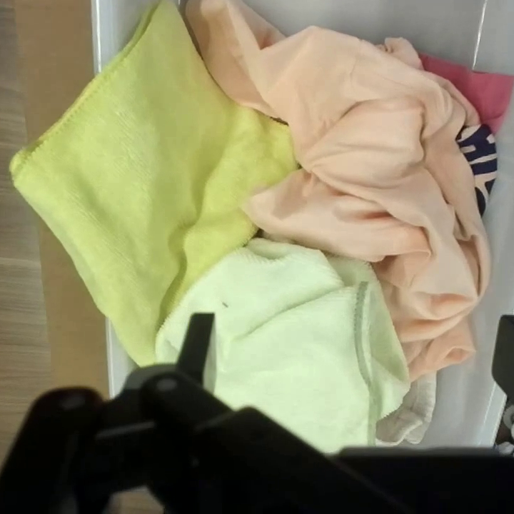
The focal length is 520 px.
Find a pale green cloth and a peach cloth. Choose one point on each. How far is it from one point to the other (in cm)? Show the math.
Pale green cloth: at (308, 350), depth ≈ 31.5 cm
Peach cloth: at (378, 205), depth ≈ 31.4 cm
Offset in the image plane ≈ 9.7 cm
Depth offset = 31.5 - 31.4 = 0.1 cm
Total distance = sqrt(offset in the image plane^2 + depth offset^2) = sqrt(9.7^2 + 0.1^2) = 9.7 cm
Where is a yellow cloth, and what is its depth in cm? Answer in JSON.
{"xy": [137, 177], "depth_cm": 29.2}
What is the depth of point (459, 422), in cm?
38.0
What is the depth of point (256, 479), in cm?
8.2
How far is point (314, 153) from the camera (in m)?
0.34
